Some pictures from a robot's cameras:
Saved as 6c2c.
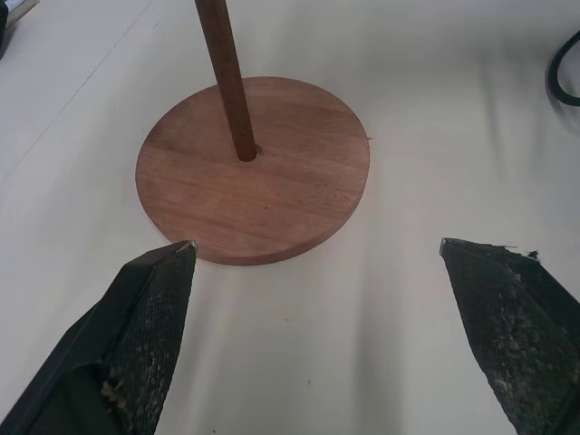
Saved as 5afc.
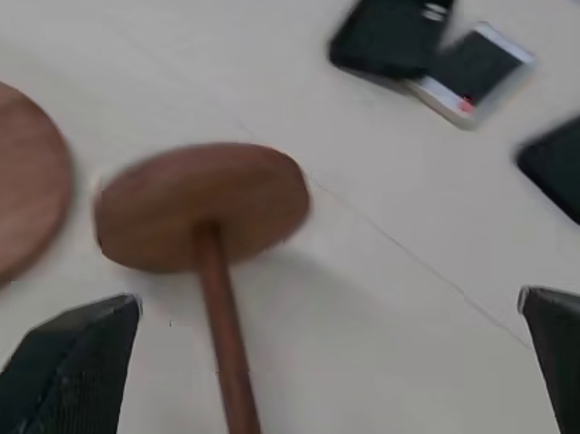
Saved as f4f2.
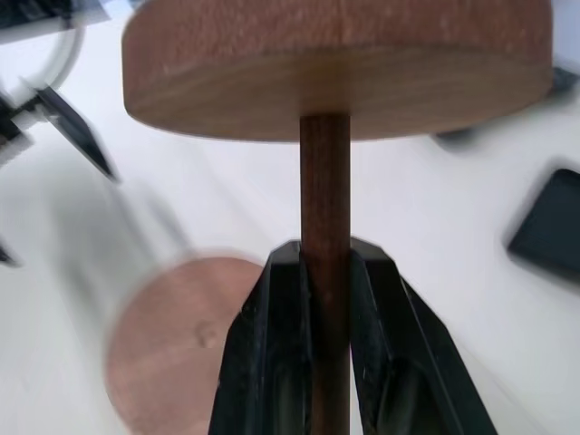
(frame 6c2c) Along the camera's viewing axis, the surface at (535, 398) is 66 mm out.
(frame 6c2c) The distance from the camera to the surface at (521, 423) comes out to 70 mm.
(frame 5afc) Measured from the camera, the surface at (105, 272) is 260 mm away.
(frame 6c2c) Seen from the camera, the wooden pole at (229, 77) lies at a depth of 166 mm.
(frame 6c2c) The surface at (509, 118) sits 233 mm from the camera.
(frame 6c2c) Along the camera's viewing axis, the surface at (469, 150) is 220 mm out.
